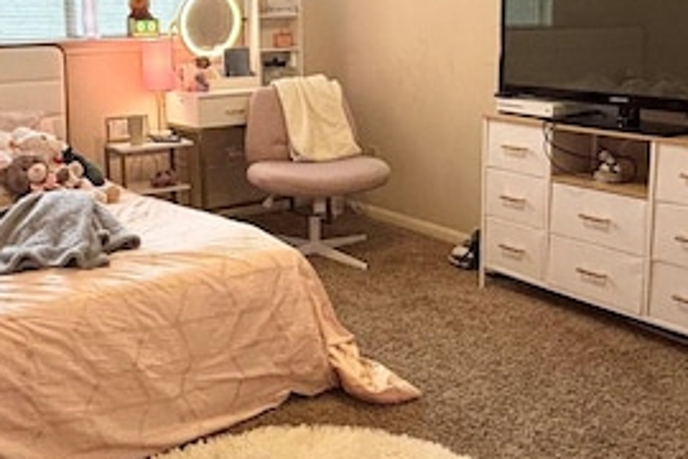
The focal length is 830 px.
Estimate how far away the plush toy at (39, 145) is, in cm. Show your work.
Endpoints: (10, 139), (68, 148)
True size ≈ 24.5 cm
Size in the image = √((68 − 10)² + (148 − 139)²) = 59 px
Distance from the camera = focal length × true size ÷ size in the image = 830 × 24.5 ÷ 59 = 344.7 cm
